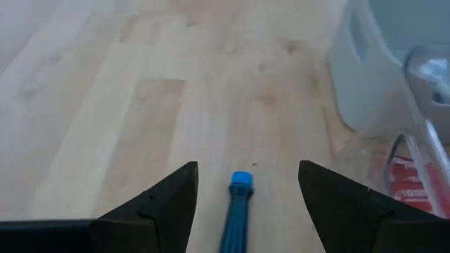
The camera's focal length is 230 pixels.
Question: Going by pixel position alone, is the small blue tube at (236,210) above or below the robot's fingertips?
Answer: The small blue tube at (236,210) appears below the robot's fingertips in the photo.

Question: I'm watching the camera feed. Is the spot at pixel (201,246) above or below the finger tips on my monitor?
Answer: In the photo, the spot at pixel (201,246) is below the finger tips.

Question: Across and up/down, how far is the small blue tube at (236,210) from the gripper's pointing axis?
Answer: It's 4 mm left and 45 mm down in the gripper's frame.

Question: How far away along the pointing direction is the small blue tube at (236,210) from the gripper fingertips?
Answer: 25 mm in the pointing direction.

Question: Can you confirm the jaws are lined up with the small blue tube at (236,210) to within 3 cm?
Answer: no

